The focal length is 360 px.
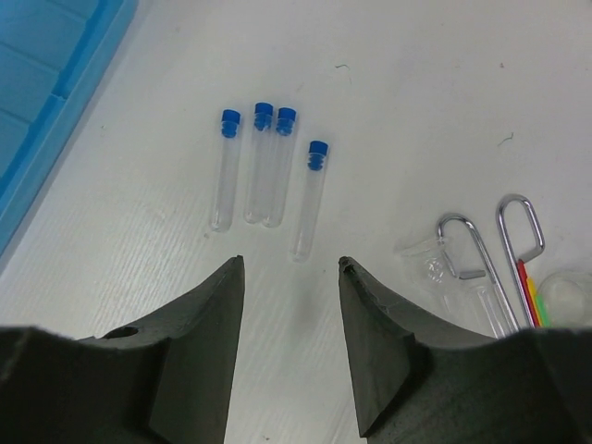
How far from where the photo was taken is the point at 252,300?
245mm

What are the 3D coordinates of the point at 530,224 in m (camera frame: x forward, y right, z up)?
(0.266, 0.174, -0.001)

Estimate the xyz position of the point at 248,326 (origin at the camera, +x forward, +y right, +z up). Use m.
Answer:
(0.243, -0.032, -0.070)

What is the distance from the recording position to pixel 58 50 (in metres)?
0.25

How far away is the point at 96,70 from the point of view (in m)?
0.25

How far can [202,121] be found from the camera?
256 millimetres

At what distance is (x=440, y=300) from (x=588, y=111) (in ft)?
0.63

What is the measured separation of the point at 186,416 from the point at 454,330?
5.8 cm

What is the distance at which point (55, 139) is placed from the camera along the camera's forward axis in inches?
9.27

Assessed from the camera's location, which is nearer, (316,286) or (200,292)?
(200,292)

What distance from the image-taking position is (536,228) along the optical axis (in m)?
0.26

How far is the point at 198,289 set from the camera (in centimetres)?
10.8

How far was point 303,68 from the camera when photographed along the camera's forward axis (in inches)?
10.45

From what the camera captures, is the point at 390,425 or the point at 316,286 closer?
the point at 390,425

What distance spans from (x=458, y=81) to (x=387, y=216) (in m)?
0.12

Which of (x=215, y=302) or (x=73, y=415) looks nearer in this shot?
(x=73, y=415)

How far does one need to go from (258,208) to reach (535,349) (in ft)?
0.74

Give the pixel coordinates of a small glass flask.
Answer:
[434, 266]
